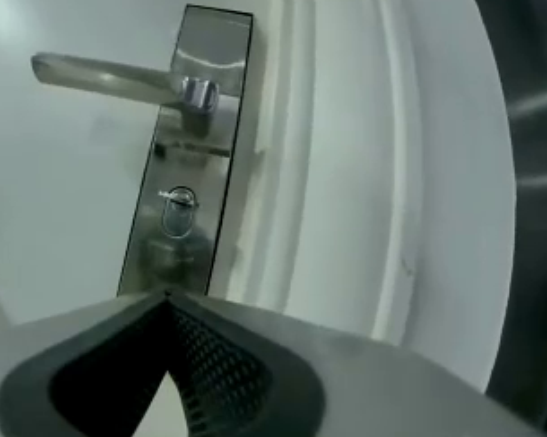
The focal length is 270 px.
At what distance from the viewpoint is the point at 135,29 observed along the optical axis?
0.19 metres

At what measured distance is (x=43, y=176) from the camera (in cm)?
16.8

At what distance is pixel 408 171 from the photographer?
0.20 meters

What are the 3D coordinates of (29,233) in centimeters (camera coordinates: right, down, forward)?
(-19.5, 2.2, 16.4)

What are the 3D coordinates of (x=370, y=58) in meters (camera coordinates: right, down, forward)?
(0.086, -0.123, 0.205)

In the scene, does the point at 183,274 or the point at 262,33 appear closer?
the point at 183,274

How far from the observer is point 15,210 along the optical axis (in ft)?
0.52

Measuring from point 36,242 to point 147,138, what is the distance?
132 millimetres

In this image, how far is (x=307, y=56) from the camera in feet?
0.67

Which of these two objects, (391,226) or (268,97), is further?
(268,97)

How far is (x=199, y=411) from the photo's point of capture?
95 millimetres

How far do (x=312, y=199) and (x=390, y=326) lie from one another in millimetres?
102

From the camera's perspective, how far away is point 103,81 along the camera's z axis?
13.1 centimetres

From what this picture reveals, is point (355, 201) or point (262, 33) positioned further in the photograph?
point (262, 33)

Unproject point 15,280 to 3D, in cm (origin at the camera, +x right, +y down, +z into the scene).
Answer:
(-20.6, 6.5, 15.9)

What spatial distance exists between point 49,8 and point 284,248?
1.093ft

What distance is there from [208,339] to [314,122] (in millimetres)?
165

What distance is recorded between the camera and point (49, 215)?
0.17 meters

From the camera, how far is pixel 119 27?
7.41 inches

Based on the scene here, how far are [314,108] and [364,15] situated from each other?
0.352 ft

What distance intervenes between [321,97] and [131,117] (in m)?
0.15
